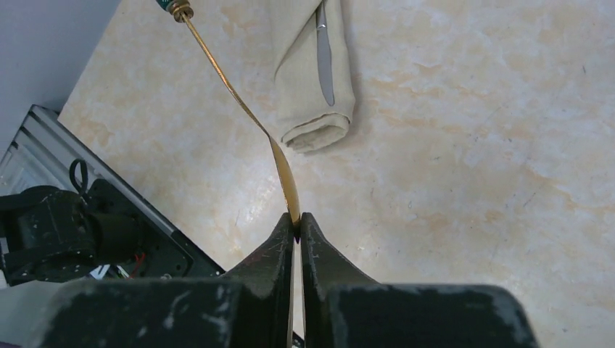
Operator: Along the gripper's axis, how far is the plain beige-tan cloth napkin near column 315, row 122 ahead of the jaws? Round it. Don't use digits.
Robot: Sixteen centimetres.
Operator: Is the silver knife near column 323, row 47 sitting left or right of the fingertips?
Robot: Right.
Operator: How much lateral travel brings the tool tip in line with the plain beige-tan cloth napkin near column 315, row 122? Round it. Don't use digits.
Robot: One centimetre to the right.
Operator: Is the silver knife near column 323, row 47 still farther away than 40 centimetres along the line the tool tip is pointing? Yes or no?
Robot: No.
